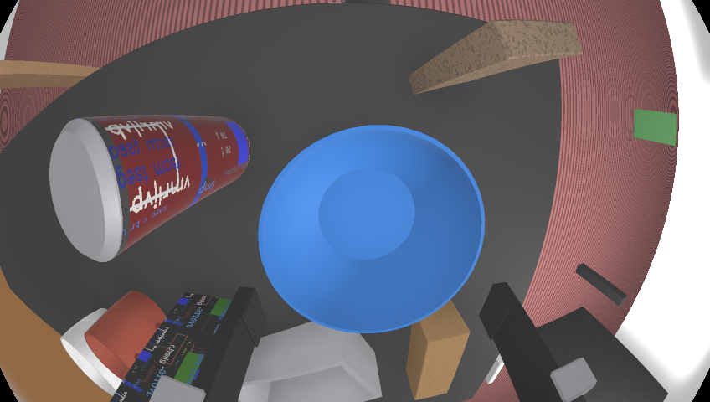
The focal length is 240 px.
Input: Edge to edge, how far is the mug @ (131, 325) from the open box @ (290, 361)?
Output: 6.3 cm
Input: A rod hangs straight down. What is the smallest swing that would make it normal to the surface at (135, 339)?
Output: 88 degrees
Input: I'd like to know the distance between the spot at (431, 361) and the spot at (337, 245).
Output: 14.4 cm
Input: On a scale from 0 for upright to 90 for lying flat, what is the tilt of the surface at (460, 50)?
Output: 0 degrees
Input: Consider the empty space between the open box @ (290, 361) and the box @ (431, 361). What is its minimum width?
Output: 4.0 cm
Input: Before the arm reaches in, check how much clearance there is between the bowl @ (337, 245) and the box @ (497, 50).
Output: 3.2 cm
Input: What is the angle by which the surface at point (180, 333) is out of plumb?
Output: 0 degrees
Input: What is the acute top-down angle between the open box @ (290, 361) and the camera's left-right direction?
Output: 27 degrees
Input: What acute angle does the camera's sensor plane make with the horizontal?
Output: 17 degrees
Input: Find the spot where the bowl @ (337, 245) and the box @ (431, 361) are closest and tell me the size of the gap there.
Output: 4.6 cm
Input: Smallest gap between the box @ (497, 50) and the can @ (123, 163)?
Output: 12.8 cm
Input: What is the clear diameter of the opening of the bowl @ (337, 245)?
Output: 13.0 cm
